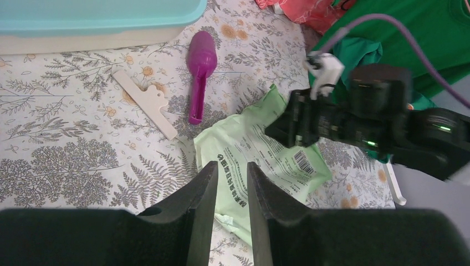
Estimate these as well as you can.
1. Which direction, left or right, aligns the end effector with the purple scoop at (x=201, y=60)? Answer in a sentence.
In this image, the purple scoop at (x=201, y=60) sits on the gripper's left.
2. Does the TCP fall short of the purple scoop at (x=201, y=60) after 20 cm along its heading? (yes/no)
Yes.
